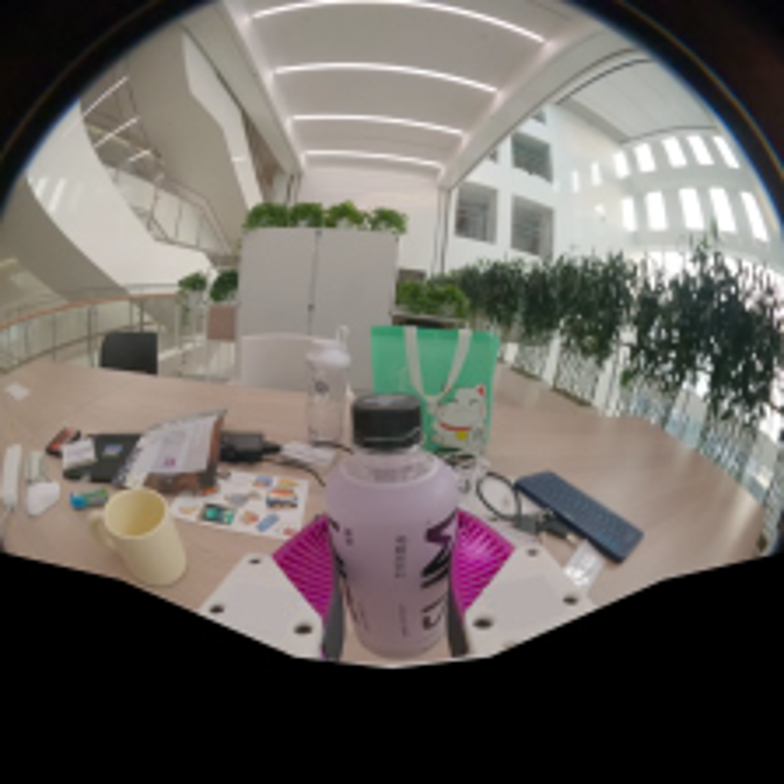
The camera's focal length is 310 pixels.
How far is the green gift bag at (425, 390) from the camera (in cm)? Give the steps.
Physical size ≈ 24.7 cm
Endpoints: (373, 388), (492, 394)
Apparent size = √((492 − 373)² + (394 − 388)²) = 119 px
Distance = focal length × physical size / apparent size = 310 × 24.7 / 119 = 64.3 cm
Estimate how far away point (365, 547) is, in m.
0.096
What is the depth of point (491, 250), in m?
5.855
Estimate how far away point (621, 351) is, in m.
2.163
